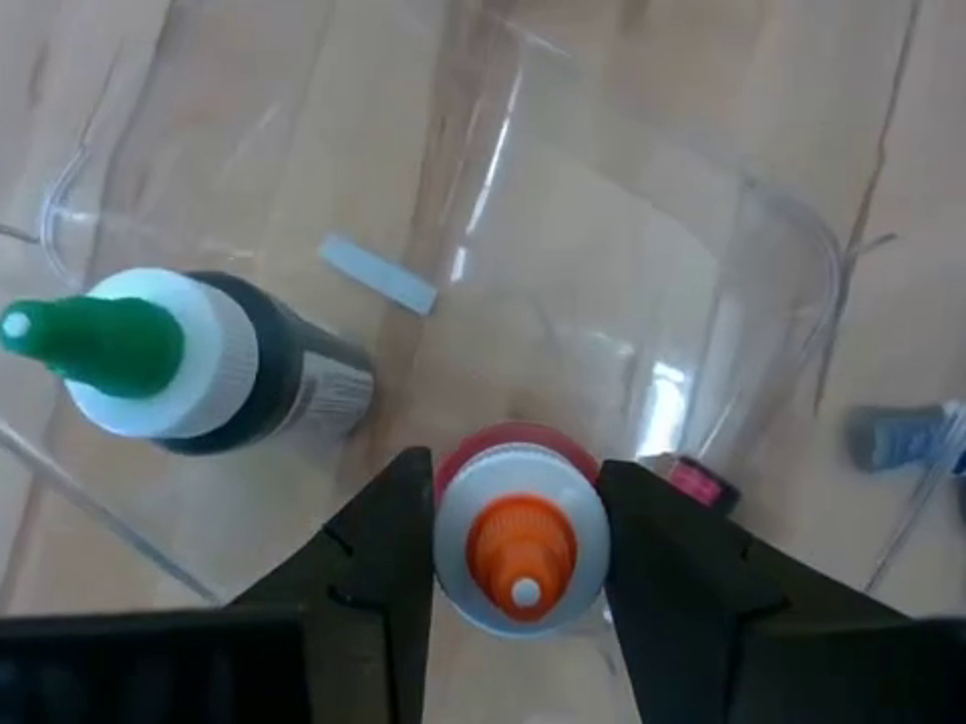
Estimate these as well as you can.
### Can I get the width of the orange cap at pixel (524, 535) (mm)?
15 mm.

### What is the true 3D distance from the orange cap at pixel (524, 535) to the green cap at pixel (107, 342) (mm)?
59 mm.

